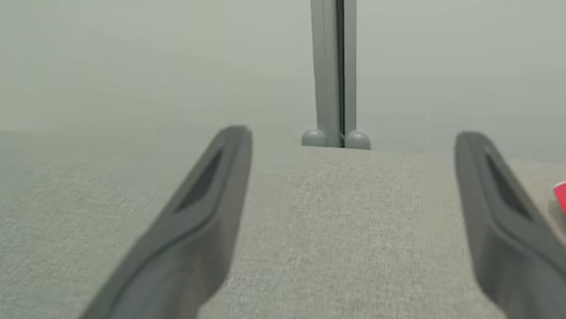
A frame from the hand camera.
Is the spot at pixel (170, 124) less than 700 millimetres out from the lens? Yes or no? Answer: No.
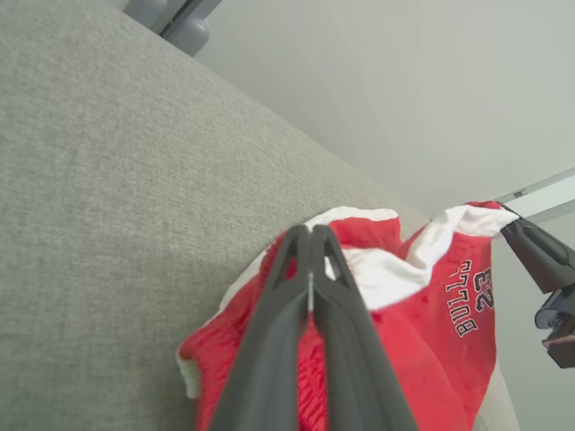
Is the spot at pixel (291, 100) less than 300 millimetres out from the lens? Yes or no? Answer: No.
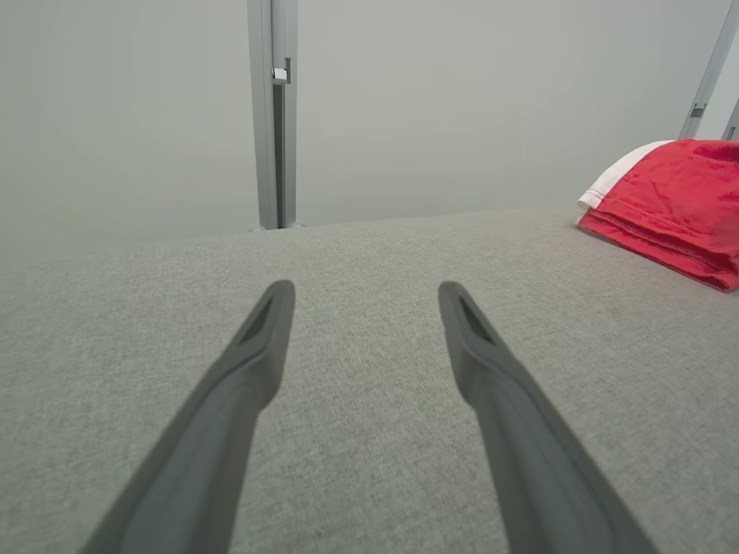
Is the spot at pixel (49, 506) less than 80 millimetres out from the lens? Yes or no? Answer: No.
